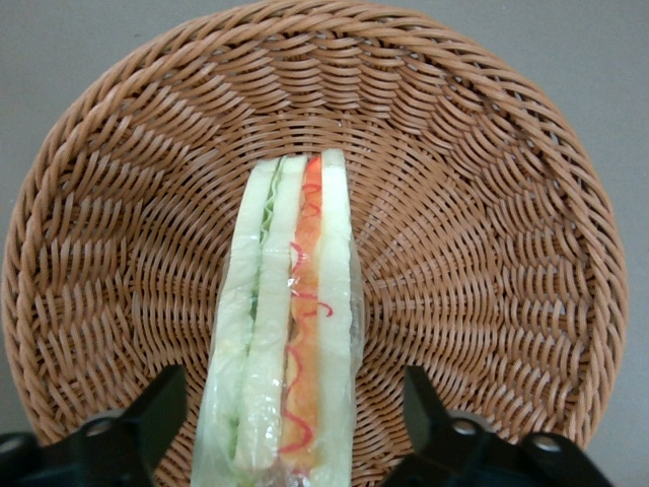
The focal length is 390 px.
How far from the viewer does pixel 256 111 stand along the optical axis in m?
0.21

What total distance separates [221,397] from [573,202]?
164mm

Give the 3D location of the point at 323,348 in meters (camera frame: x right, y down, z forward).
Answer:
(-0.001, 0.034, 0.136)

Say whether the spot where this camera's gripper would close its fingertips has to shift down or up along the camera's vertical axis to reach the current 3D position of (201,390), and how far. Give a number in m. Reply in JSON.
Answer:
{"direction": "down", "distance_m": 0.032}

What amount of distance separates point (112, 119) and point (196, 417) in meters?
0.17

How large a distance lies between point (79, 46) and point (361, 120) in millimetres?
162

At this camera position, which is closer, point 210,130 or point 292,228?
point 292,228

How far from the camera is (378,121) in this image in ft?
0.69

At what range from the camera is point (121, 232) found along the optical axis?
0.705 ft

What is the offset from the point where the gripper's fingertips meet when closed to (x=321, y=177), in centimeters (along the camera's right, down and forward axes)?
(1.0, -8.5, 1.6)

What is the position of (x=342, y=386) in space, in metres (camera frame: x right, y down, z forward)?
(0.005, 0.045, 0.130)

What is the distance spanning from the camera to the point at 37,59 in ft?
0.72

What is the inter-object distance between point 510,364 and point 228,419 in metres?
0.17

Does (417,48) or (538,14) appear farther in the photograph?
(538,14)

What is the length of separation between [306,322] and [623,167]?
21.3 cm

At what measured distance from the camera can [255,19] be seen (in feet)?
0.54

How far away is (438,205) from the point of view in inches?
8.51

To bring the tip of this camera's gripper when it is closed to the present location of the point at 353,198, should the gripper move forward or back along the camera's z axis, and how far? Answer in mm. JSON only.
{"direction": "forward", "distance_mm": 52}

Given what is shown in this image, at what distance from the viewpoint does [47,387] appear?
0.641 feet

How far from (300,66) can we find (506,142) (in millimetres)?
102

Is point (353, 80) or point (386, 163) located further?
point (386, 163)

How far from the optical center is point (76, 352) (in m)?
0.21

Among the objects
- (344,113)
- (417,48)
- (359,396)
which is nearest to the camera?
(417,48)

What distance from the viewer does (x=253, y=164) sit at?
0.21 metres

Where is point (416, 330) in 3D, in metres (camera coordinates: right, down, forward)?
(0.051, 0.047, 0.226)

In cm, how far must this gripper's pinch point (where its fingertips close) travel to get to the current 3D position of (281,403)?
4.0

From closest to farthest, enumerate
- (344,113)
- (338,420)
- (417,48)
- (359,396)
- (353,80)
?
(338,420) → (417,48) → (353,80) → (344,113) → (359,396)
